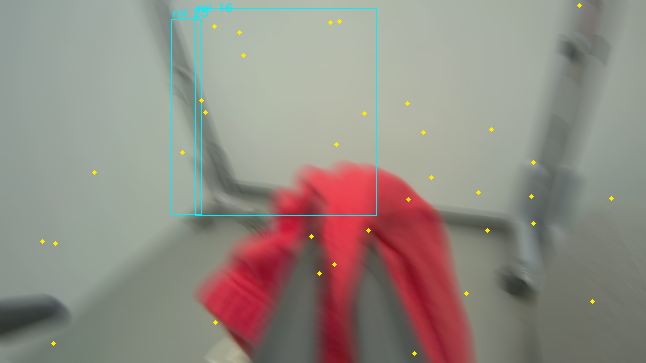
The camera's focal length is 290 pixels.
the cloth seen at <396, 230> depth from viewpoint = 107mm
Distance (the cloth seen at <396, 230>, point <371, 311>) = 47mm
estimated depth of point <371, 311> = 65mm
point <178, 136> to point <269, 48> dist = 376mm
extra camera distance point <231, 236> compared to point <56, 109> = 379mm
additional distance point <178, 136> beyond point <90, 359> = 200mm
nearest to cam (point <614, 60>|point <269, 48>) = Point <614, 60>
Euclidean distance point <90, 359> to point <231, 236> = 464mm
